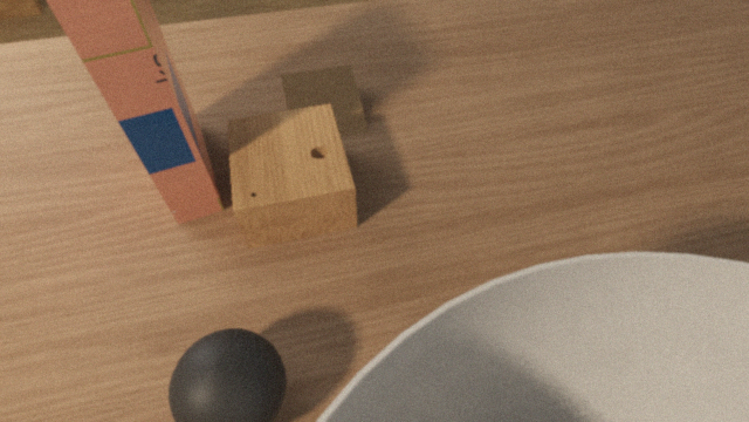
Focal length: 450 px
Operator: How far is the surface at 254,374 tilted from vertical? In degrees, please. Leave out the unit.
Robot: 52
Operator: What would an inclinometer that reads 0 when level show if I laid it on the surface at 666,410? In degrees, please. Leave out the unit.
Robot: 85
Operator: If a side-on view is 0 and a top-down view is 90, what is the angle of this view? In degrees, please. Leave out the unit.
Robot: 53
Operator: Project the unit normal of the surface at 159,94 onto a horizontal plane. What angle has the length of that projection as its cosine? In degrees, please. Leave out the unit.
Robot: 0
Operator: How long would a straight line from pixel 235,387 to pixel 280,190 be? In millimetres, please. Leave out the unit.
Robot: 124
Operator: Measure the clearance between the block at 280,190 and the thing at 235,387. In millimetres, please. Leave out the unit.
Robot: 73
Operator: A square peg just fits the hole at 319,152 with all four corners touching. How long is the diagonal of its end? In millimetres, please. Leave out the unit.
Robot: 12
